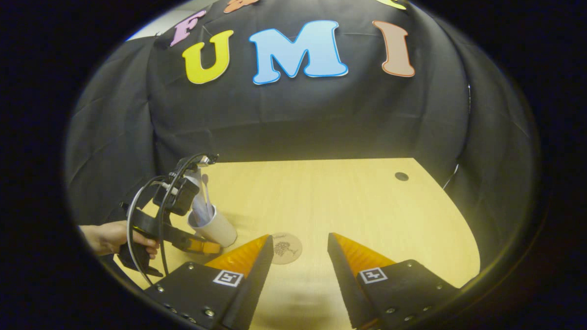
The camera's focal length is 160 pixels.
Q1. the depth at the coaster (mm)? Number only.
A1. 280

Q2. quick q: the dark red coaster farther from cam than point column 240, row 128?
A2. Dark red coaster not visible

